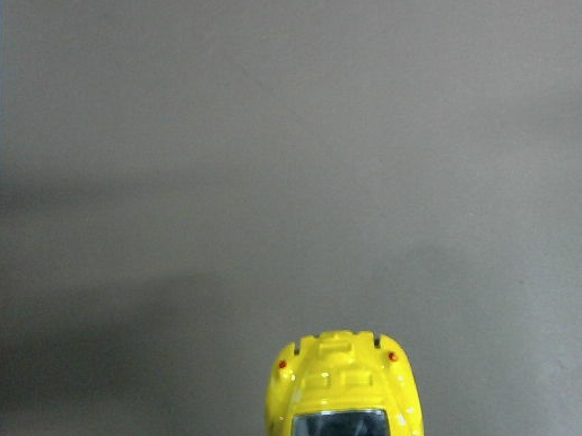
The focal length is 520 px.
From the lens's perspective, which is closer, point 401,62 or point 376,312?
point 376,312

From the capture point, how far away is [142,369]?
320 mm

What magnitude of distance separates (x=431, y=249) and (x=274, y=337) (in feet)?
0.363

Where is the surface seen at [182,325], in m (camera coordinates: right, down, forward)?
(-0.067, 0.066, 0.323)

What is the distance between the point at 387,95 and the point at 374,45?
0.035 meters

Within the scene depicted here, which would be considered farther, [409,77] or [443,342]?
[409,77]

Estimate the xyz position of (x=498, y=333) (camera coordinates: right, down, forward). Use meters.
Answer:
(0.125, 0.070, 0.310)

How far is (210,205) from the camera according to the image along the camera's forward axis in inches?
13.13

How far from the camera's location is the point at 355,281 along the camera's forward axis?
320 mm

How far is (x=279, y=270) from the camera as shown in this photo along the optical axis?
12.77 inches

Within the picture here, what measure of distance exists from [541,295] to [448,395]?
0.083m

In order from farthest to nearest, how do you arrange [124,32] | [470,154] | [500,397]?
[124,32]
[470,154]
[500,397]

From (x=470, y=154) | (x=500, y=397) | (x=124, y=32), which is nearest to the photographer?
(x=500, y=397)

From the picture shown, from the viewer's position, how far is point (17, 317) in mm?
327

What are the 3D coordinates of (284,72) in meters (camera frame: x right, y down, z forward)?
(-0.004, -0.096, 0.345)

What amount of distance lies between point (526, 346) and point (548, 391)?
28 millimetres

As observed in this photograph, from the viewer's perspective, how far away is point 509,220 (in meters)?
0.320

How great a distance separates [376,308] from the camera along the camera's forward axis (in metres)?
0.317

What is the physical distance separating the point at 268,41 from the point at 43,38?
0.150 meters

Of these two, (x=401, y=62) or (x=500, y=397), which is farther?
(x=401, y=62)

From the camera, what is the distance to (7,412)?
0.319 m

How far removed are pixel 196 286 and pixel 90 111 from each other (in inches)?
5.29

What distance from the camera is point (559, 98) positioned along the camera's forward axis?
32.8 cm
